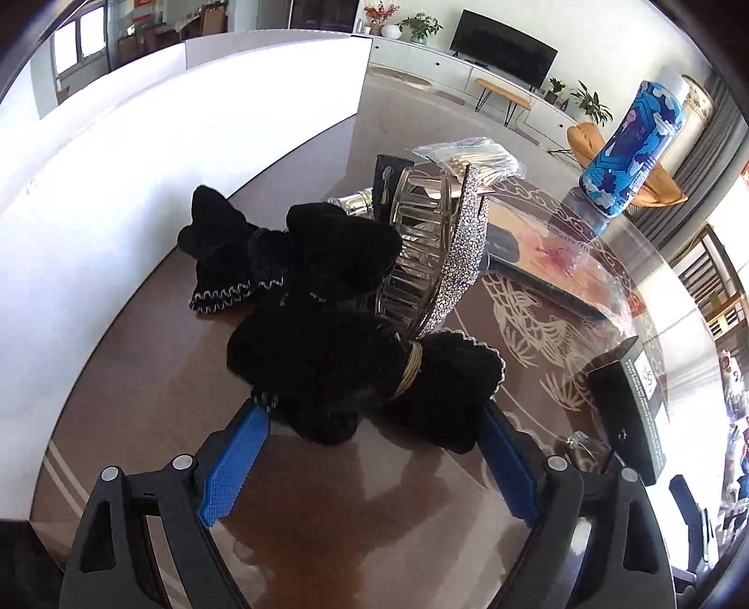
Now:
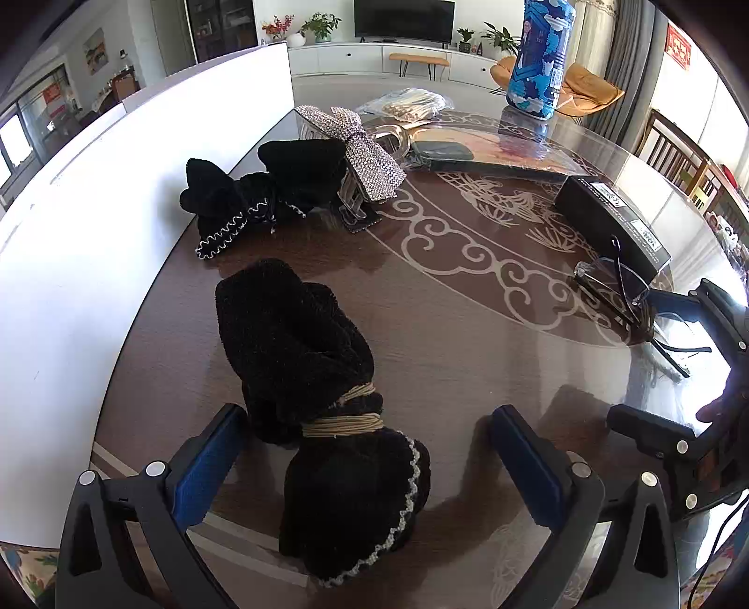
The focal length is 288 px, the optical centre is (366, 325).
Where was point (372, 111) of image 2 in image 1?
[435, 160]
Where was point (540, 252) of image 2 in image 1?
[545, 406]
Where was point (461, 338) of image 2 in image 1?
[420, 493]
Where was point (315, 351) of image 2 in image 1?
moved
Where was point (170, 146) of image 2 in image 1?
[184, 148]
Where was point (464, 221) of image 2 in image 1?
hidden
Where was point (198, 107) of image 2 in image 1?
[234, 101]
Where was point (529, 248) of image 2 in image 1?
[535, 400]
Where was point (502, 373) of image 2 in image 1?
[445, 533]
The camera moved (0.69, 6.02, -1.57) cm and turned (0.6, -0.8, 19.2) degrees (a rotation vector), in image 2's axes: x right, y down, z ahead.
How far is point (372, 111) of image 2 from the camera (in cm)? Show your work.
Same point in image 1: (435, 160)
Lens distortion: too large to triangulate
Estimated depth ≈ 21.3 cm
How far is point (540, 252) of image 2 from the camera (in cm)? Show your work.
Same point in image 1: (545, 406)
Lens distortion: too large to triangulate
Estimated depth ≈ 16.1 cm
